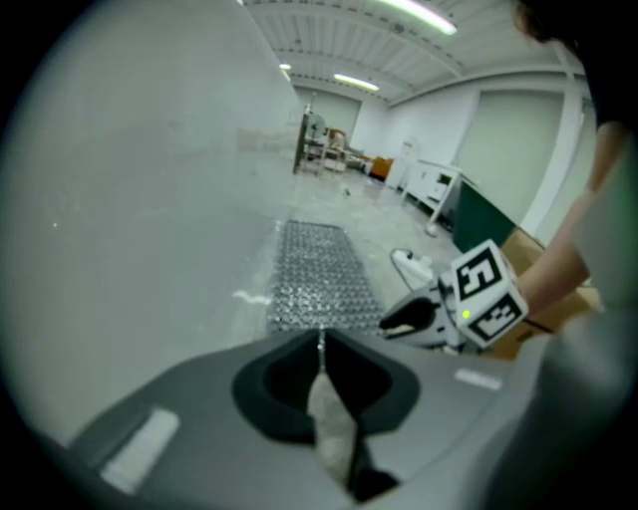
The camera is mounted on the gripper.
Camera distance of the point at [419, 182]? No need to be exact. 215 cm
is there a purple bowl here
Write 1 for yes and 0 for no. 0
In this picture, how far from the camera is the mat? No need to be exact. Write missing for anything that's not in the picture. 53 cm
